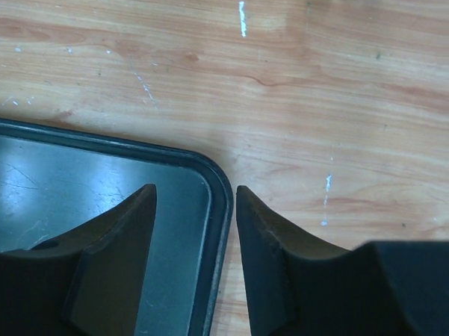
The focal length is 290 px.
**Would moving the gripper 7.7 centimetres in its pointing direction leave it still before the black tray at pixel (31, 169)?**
Nope

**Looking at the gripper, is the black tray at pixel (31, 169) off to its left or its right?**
Left, no doubt.

